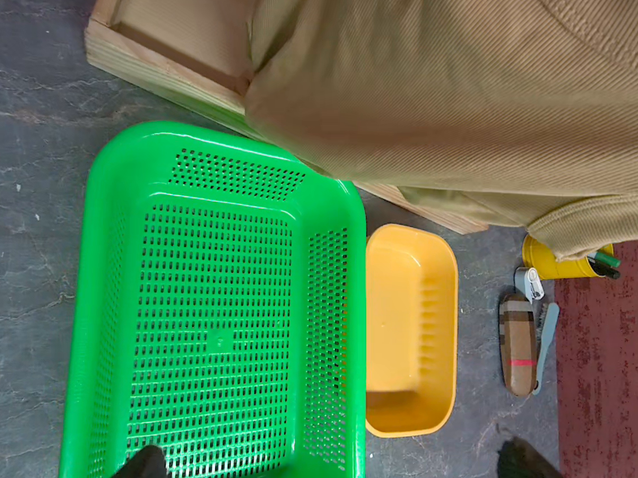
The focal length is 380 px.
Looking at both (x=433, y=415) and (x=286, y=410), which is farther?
(x=433, y=415)

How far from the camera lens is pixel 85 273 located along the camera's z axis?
299mm

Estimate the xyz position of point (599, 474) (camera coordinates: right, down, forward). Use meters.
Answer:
(0.518, 0.408, 0.674)

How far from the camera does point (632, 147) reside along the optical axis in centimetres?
16.8

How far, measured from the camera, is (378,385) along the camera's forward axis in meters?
0.525

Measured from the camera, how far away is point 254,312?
45.0 centimetres

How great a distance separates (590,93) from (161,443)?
43.7 centimetres

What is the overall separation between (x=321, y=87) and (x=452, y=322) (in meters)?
0.373

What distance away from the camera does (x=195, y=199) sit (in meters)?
0.435

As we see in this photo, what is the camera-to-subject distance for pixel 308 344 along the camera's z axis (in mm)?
461

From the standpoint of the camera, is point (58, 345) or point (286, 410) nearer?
point (58, 345)

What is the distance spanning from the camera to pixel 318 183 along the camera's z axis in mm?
426

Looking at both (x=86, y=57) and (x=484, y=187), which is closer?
(x=484, y=187)

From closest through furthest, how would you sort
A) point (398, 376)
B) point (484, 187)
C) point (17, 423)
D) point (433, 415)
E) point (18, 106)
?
1. point (484, 187)
2. point (17, 423)
3. point (18, 106)
4. point (433, 415)
5. point (398, 376)

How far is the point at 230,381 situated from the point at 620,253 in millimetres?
743

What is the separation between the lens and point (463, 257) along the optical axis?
644mm

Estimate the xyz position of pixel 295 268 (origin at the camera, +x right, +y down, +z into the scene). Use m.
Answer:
(-0.028, 0.036, 0.482)

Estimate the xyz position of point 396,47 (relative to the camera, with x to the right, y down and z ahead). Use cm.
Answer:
(4.6, -10.4, 22.1)

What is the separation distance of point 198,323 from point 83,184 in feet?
0.574

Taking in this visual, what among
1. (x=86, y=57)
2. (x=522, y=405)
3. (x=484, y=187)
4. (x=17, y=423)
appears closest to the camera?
(x=484, y=187)

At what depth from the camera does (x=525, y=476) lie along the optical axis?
81 mm

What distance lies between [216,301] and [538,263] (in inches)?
23.13

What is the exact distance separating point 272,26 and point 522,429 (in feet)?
2.370
